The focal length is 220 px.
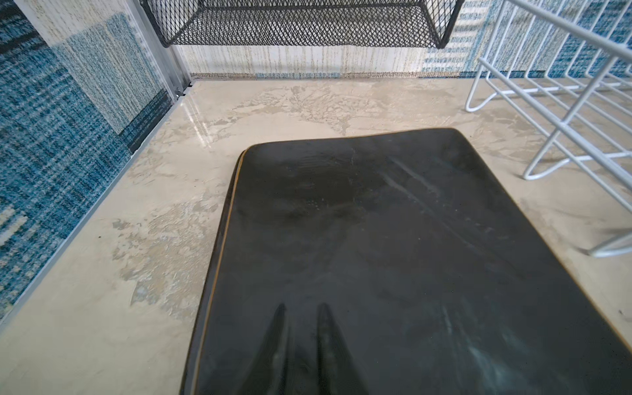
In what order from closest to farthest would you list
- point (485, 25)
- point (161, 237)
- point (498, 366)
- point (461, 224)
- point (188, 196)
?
point (498, 366), point (461, 224), point (161, 237), point (188, 196), point (485, 25)

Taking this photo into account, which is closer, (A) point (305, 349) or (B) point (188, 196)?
(A) point (305, 349)

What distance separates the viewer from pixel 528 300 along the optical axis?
0.119 m

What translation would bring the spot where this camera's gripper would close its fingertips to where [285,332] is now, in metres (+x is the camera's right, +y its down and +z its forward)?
(-0.007, 0.007, 0.002)

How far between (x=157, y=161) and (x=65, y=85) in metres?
0.133

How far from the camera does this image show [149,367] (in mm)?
143

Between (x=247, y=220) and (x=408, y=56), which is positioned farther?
(x=408, y=56)

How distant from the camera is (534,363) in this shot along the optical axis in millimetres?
104

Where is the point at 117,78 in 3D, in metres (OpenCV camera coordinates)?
(-0.269, -0.152, 0.320)

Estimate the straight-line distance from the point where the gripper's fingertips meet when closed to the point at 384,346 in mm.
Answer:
49

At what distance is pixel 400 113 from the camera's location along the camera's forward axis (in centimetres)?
29.6

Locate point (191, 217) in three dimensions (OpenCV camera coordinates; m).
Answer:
(-0.108, 0.024, 0.213)

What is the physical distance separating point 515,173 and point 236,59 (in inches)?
16.65

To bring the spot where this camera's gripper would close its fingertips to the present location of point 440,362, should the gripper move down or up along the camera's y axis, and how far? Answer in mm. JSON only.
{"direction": "down", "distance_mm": 26}

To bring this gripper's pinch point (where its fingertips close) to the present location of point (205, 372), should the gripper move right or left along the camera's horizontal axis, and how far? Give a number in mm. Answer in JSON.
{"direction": "left", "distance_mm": 46}

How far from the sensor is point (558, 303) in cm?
11.6

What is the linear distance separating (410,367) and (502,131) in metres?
0.284

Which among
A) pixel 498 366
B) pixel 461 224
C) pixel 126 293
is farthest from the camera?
pixel 126 293

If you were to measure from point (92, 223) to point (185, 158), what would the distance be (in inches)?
4.13

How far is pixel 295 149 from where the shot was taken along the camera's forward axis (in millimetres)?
202

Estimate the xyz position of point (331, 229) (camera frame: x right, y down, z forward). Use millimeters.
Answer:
(19, 25, 151)

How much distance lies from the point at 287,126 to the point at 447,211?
20.5cm

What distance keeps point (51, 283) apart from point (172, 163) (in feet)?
0.458

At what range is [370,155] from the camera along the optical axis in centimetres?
19.3

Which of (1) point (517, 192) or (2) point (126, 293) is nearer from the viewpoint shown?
(2) point (126, 293)

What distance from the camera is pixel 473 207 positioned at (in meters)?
0.157

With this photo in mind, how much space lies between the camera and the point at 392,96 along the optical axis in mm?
321
